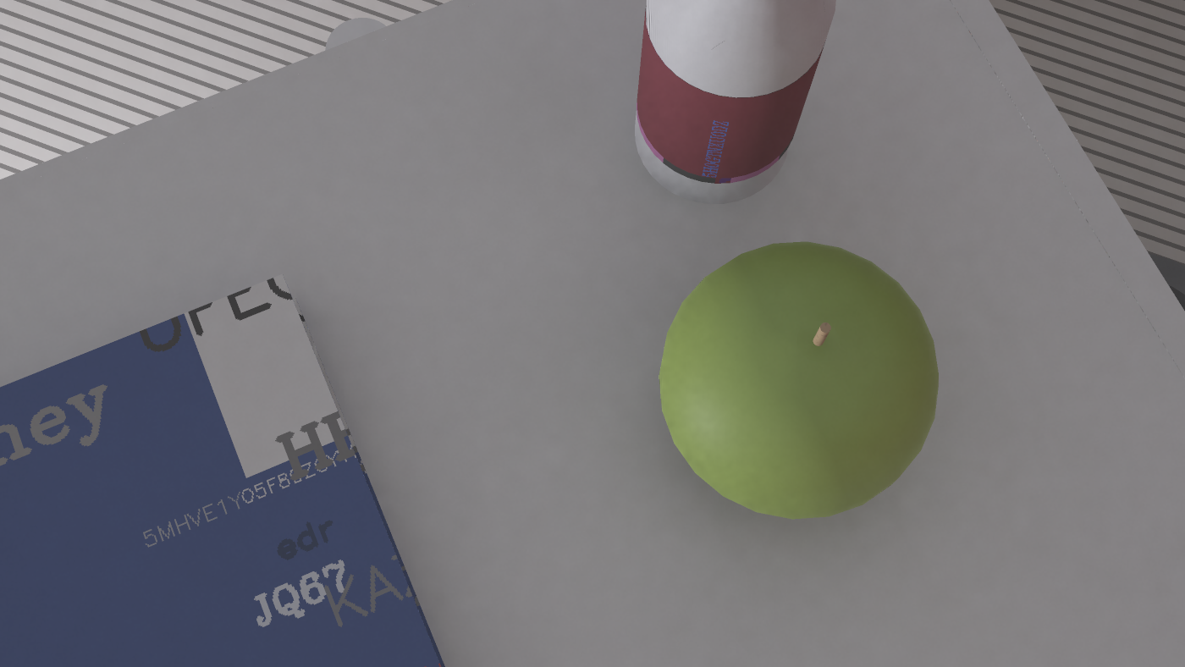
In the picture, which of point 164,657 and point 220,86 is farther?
point 220,86

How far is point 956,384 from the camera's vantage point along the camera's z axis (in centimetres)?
39.9

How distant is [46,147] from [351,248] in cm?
59.1

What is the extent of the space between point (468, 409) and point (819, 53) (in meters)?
0.137

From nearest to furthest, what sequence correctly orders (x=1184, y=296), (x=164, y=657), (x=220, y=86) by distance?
(x=164, y=657) < (x=1184, y=296) < (x=220, y=86)

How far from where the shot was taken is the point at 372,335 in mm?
401

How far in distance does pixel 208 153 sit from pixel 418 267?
0.240ft

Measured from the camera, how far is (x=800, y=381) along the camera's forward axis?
33.1 cm

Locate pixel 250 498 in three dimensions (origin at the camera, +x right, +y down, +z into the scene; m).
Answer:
(-0.089, 0.043, 0.366)

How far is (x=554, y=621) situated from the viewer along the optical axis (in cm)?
37.7

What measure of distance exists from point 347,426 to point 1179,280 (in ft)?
2.049

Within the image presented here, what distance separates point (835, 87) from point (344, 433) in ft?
0.597

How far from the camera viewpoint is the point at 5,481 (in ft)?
1.204

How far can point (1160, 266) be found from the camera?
0.850 metres

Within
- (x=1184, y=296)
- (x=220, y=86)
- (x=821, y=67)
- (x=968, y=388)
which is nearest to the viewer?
(x=968, y=388)

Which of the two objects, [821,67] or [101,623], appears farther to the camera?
[821,67]

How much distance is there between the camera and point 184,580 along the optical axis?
0.360 metres

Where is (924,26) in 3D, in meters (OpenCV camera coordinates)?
(0.103, -0.095, 0.435)

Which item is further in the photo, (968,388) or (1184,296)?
(1184,296)

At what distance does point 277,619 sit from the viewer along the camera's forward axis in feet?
1.170

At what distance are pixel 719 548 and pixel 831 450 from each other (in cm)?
6.3

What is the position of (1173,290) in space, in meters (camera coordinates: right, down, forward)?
(0.352, -0.026, 0.849)

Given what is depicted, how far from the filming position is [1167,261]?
85.1cm
